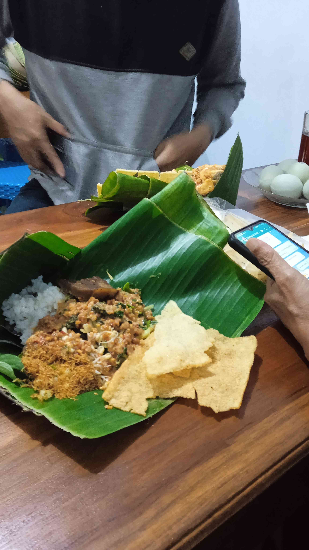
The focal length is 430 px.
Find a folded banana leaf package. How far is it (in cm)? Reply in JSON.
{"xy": [150, 185], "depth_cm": 57.6}
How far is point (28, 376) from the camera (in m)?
0.380
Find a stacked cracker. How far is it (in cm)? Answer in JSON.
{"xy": [183, 365], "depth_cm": 37.9}
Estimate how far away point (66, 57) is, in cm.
76.5
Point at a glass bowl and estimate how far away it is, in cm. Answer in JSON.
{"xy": [270, 196], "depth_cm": 74.3}
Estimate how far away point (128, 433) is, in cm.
35.9
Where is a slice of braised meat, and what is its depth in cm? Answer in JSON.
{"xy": [88, 289], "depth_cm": 43.1}
